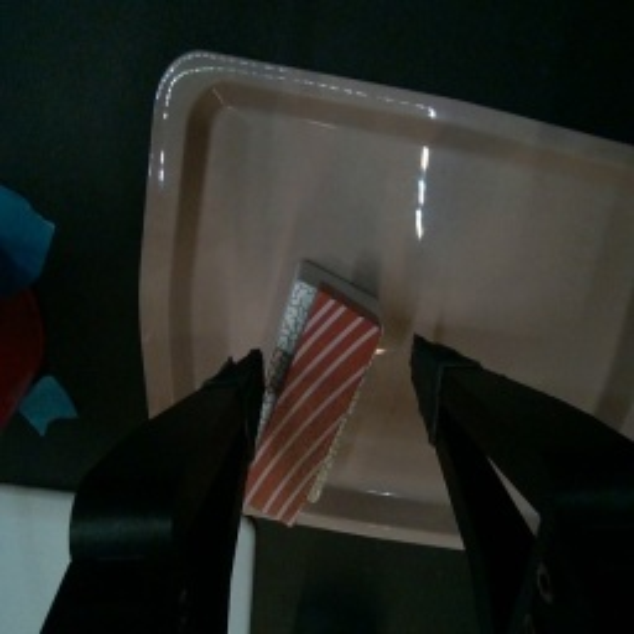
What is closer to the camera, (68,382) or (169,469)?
(169,469)

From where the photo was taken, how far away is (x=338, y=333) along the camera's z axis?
0.141 m

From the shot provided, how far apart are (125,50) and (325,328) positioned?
10.5 centimetres

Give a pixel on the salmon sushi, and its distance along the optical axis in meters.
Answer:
(318, 387), 0.146 meters

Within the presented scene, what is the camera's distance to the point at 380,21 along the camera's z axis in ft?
0.443

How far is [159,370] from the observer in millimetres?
162

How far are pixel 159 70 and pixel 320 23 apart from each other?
6.0 centimetres

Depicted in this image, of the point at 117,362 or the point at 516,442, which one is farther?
the point at 117,362

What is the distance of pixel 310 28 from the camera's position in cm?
13.6

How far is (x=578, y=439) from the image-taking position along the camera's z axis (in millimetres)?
77

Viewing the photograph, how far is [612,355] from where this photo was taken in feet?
0.543

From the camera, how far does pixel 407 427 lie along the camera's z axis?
178 millimetres

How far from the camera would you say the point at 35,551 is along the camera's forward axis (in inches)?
7.89

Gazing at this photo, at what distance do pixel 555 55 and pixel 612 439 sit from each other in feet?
0.357

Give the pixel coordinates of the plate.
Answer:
[484,236]

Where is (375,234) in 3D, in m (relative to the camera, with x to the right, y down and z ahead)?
(0.022, -0.024, 0.155)

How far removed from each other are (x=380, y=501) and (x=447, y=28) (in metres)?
0.153

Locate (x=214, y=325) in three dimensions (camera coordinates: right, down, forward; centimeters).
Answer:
(-4.5, 0.3, 16.6)

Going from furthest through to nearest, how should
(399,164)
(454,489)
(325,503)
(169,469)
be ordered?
(325,503), (399,164), (454,489), (169,469)
